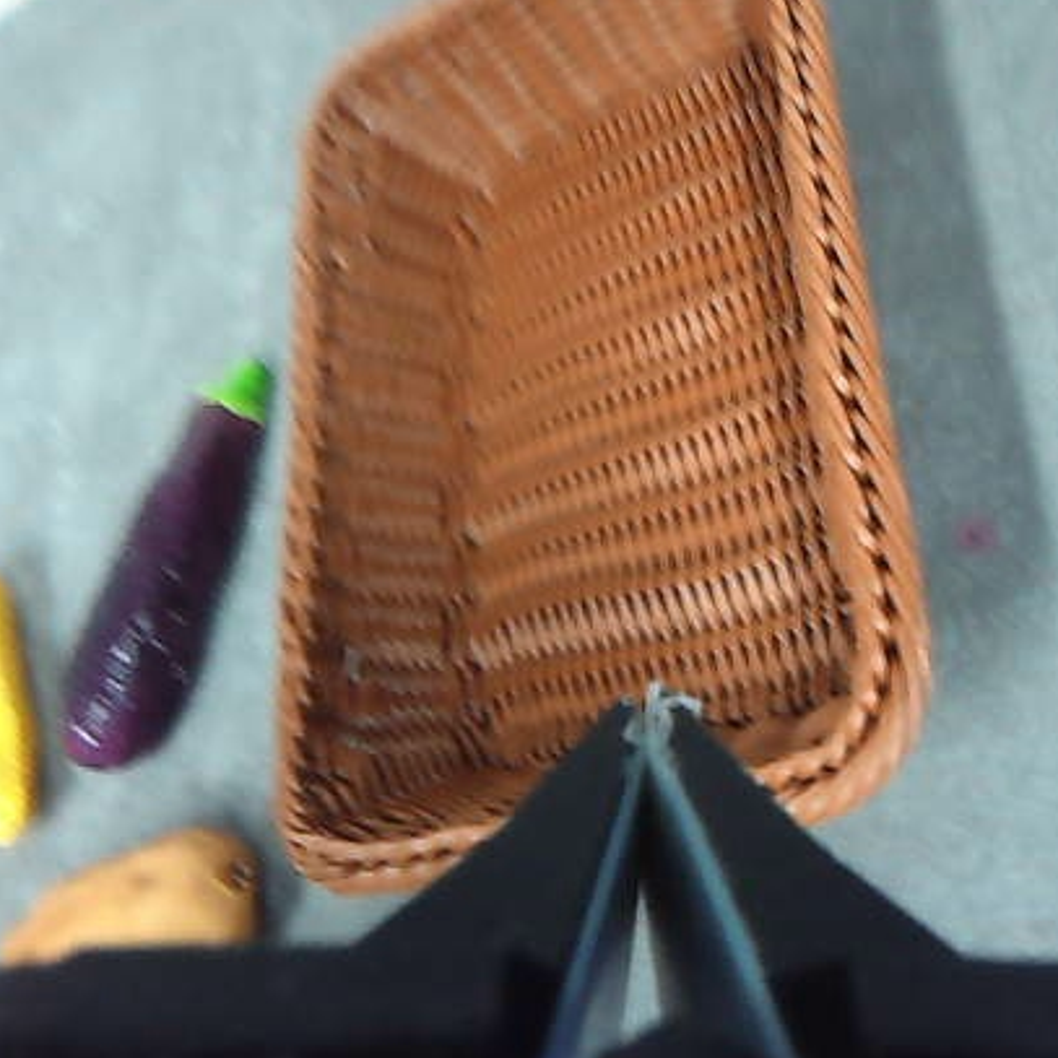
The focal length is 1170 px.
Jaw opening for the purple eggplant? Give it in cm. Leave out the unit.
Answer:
3.9
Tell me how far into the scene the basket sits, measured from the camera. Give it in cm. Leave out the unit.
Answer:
36.9
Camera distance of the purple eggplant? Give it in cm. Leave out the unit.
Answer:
44.3
